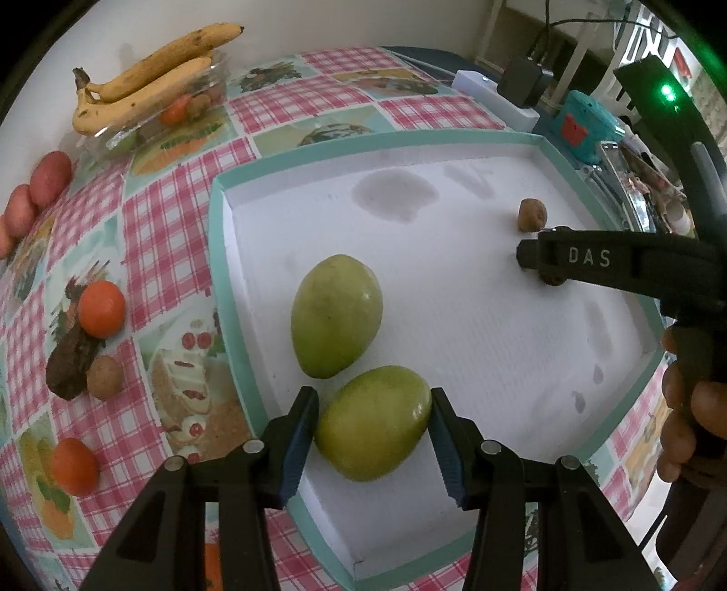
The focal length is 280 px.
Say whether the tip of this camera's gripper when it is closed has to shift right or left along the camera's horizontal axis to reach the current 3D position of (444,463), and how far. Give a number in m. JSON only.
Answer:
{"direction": "right", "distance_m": 0.026}

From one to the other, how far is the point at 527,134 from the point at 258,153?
9.28 inches

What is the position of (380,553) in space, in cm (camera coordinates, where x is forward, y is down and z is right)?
(10.4, 11.7, 0.6)

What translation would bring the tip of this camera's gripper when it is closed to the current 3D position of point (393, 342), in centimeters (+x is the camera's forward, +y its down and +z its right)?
(1.0, -2.3, 1.3)

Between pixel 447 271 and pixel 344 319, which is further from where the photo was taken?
pixel 447 271

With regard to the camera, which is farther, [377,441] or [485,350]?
[485,350]

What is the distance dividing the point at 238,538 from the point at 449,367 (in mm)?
122

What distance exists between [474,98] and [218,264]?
326 millimetres

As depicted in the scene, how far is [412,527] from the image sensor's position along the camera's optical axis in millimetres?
110

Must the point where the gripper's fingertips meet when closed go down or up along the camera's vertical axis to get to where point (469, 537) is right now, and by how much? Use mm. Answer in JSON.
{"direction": "down", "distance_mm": 67}

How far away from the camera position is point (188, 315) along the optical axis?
0.136 meters

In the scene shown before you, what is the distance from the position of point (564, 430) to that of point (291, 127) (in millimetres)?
299

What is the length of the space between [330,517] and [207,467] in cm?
7.4

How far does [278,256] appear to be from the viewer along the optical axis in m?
0.150

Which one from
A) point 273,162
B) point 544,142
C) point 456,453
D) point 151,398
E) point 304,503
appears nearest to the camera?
point 456,453

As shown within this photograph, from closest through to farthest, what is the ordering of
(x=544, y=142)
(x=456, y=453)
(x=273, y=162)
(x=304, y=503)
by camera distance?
1. (x=456, y=453)
2. (x=304, y=503)
3. (x=273, y=162)
4. (x=544, y=142)

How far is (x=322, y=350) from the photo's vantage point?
0.106 meters

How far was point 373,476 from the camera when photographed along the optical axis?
0.094m

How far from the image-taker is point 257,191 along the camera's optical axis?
0.514 feet

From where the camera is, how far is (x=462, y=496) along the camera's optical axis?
0.197 feet

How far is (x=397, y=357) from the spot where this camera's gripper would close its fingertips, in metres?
0.023

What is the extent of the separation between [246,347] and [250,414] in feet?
0.109

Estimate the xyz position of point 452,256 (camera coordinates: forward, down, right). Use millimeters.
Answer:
(161, -39, 51)

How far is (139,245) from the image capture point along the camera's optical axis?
14.6 centimetres

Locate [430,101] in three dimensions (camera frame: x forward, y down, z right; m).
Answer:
(0.217, -0.225, 0.063)

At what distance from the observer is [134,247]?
0.145 metres
